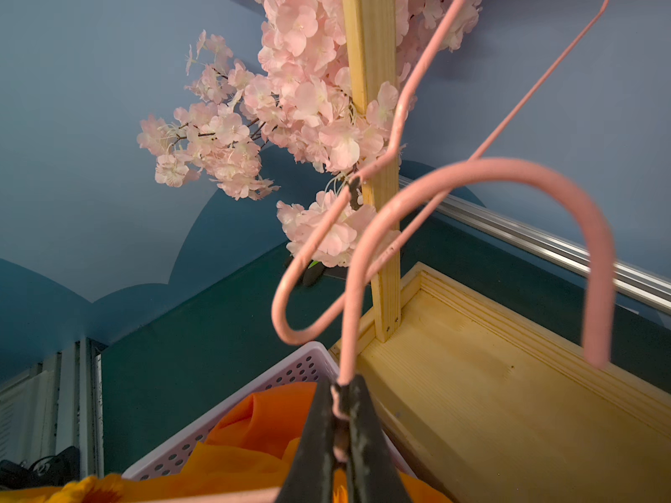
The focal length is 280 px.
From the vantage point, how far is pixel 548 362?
1.326 feet

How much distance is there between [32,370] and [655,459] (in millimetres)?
950

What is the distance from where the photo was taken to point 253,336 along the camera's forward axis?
0.53 metres

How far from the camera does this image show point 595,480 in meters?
0.32

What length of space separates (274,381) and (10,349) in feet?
1.76

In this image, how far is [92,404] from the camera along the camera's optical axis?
0.48 m

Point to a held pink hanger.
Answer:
(499, 167)

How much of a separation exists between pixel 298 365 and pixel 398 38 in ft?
1.22

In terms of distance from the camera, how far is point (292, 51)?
0.900 ft

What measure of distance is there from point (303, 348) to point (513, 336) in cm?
31.4

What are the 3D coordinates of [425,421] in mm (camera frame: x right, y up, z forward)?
(118, -207, 379)

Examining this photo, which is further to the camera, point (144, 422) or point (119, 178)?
point (119, 178)

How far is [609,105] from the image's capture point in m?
0.35

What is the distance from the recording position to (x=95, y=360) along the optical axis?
21.62 inches

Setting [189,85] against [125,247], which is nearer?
[189,85]

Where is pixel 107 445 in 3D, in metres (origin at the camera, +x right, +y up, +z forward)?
(-0.336, -0.267, 0.429)

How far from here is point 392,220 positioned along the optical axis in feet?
0.26

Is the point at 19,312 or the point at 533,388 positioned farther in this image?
the point at 19,312
